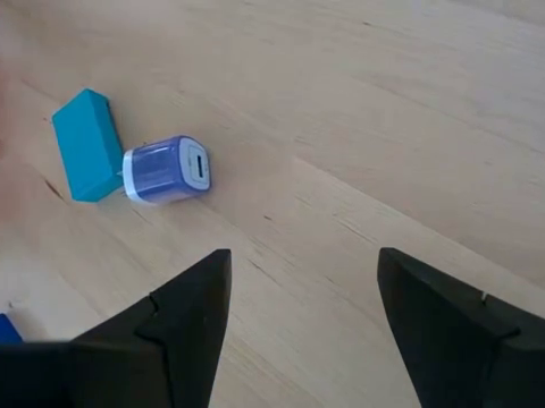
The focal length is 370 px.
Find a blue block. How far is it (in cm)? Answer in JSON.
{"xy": [90, 147], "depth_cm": 22.1}
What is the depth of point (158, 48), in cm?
22.8
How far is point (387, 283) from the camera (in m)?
0.099
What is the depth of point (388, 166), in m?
0.168
